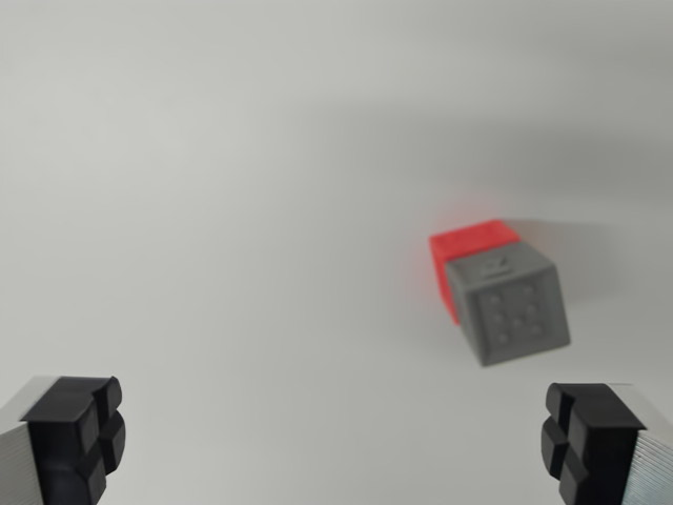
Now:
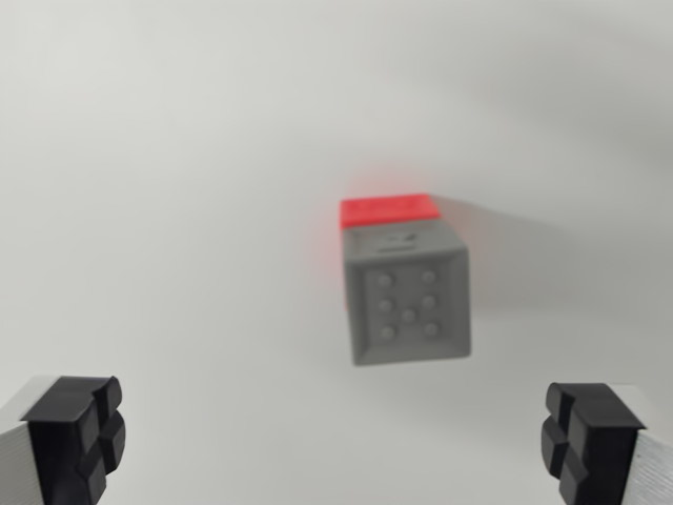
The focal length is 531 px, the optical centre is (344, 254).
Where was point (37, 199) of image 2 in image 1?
[195, 281]
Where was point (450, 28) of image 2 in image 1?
[496, 88]
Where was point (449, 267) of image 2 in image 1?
[543, 281]
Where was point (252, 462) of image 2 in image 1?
[391, 460]
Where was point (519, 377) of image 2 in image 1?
[603, 352]
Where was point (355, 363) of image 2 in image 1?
[482, 365]
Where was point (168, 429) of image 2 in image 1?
[320, 445]
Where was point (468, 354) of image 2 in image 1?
[569, 342]
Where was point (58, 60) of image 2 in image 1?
[197, 174]
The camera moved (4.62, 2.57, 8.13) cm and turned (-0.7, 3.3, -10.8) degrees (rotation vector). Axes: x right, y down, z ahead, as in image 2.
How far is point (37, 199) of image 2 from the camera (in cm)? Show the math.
Same point in image 1: (195, 281)
Lens distortion: small
Corrected for the turn = (195, 281) rotated by (0.7, -3.3, 10.8) degrees = (160, 243)
Disparity in x = 160 - 37 = 123 px
Pixels from centre = 160 - 344 = -184 px
Depth = (focal length * move right - pixels from centre * move ahead) / disparity = (531 * 4.62 - (-184) * 8.13) / 123 = (2453.22 - (-1495.92)) / 123 = 3949.14 / 123 = 32.1 cm
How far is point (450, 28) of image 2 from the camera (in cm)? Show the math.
Same point in image 1: (496, 88)
Lens distortion: small
Corrected for the turn = (496, 88) rotated by (0.7, -3.3, 10.8) degrees = (493, 112)
Disparity in y = 112 - 28 = 84 px
Pixels from centre = 112 - 254 = -142 px
Depth = (focal length * move down - pixels from centre * move ahead) / disparity = (531 * 2.57 - (-142) * 8.13) / 84 = (1364.67 - (-1154.46)) / 84 = 2519.13 / 84 = 30.0 cm
